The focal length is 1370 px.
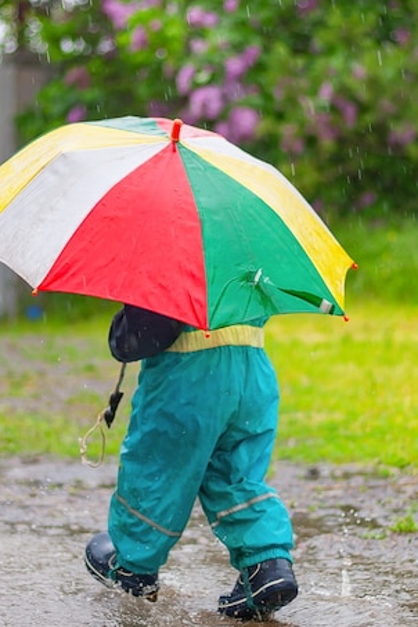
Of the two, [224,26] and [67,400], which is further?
[224,26]

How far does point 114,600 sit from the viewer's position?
414cm

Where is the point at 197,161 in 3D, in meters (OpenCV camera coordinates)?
(-0.03, -0.41, 3.73)

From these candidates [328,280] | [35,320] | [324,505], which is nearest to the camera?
[328,280]

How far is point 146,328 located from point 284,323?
626 cm

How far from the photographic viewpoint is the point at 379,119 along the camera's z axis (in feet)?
37.3

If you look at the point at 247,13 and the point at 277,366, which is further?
the point at 247,13

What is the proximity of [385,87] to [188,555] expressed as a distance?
7136 millimetres

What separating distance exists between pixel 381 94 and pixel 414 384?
4430 mm

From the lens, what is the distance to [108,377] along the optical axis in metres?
8.16

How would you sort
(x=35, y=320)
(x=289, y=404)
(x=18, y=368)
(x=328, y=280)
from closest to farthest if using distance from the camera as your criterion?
(x=328, y=280), (x=289, y=404), (x=18, y=368), (x=35, y=320)

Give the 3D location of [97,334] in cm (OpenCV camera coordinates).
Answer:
(-81, 15, 1002)

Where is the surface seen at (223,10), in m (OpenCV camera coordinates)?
(0.12, -2.52, 11.42)

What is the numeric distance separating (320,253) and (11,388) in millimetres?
4382

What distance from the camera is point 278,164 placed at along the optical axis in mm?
11345

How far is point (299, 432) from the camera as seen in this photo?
21.4 feet

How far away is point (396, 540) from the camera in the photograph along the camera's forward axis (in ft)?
15.7

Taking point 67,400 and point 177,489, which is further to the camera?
point 67,400

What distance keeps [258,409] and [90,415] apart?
327cm

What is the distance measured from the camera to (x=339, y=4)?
1168 centimetres

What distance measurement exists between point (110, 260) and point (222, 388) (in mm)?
560

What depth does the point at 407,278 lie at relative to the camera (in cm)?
1078

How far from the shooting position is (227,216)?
11.8ft
